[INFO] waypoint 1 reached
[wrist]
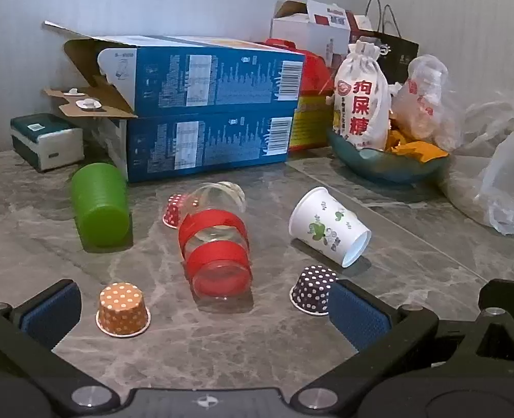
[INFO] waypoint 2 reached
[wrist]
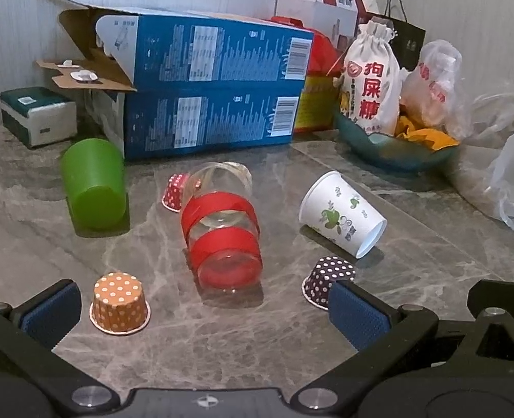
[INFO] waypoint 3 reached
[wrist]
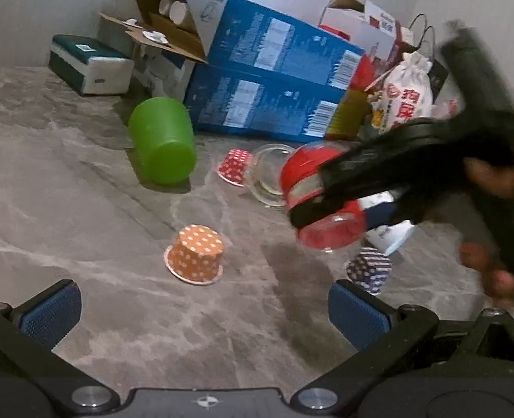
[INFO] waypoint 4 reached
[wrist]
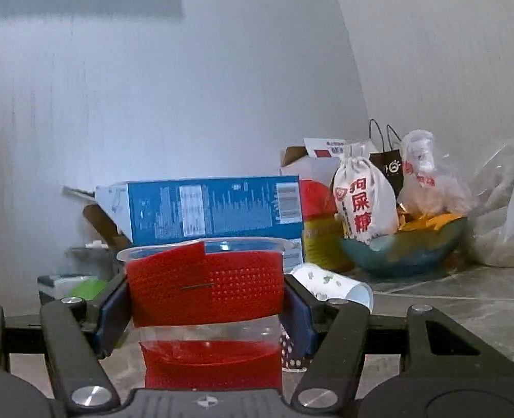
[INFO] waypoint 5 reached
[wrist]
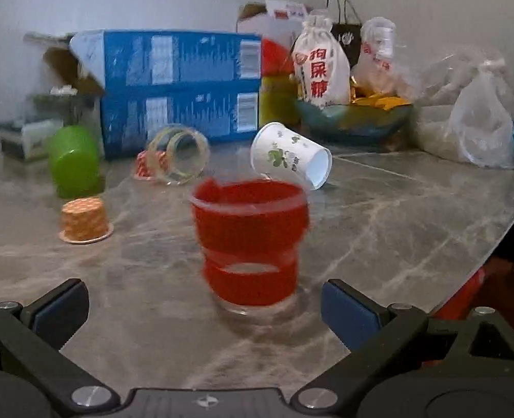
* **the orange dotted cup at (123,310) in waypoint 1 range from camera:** 28.5 cm
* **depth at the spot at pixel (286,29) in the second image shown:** 54.3 cm
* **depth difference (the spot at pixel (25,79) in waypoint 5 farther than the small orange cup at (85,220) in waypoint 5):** 33.6 cm
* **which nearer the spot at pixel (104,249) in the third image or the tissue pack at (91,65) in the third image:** the spot at pixel (104,249) in the third image
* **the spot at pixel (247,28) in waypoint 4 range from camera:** 99.7 cm
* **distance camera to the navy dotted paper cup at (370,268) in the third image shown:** 36.3 cm
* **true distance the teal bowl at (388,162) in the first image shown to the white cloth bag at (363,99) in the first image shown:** 11.4 cm
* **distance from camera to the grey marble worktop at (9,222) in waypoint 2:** 34.1 cm
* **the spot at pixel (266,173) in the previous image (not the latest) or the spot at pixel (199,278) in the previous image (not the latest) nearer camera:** the spot at pixel (199,278) in the previous image (not the latest)
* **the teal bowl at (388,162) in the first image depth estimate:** 60.6 cm
